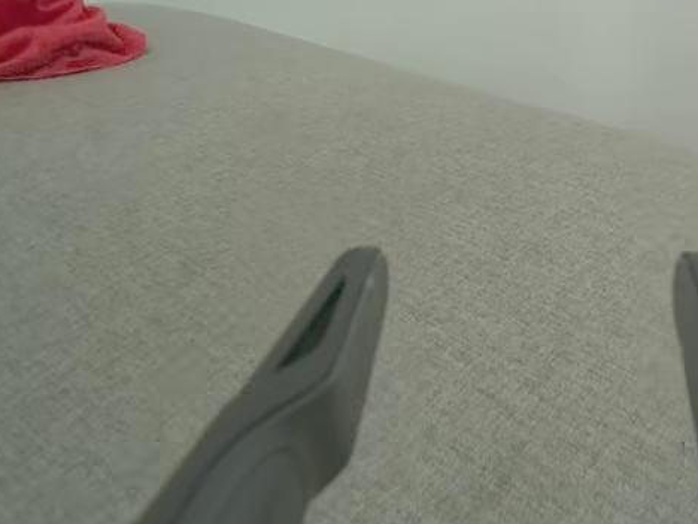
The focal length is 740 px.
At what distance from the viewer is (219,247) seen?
0.833 ft

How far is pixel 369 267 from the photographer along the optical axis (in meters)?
0.102

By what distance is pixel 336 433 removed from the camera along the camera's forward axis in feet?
0.286

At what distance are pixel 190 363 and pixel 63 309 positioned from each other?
49mm

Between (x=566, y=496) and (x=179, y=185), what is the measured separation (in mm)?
186

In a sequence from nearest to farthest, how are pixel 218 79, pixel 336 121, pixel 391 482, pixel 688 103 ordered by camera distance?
pixel 391 482 → pixel 336 121 → pixel 218 79 → pixel 688 103

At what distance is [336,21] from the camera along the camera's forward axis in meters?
0.803

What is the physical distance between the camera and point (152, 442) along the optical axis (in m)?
0.194

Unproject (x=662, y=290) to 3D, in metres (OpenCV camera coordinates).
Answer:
(0.094, 0.010, 0.211)

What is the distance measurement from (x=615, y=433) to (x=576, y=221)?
3.70 inches

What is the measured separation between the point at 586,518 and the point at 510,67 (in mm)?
555

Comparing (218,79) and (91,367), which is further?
(218,79)

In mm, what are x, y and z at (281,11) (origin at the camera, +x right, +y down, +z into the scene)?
(-79, -288, 865)

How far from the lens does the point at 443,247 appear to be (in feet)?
0.788

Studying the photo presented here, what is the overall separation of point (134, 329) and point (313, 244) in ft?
0.186

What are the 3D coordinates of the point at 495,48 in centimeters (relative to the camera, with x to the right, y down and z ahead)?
(13.1, -19.5, 65.4)

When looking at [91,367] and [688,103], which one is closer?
[91,367]

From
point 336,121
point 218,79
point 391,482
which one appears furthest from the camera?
point 218,79

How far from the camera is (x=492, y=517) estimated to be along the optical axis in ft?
0.529

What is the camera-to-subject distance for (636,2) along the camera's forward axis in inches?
20.53

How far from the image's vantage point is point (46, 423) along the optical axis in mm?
204

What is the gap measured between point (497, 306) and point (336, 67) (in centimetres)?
21.8
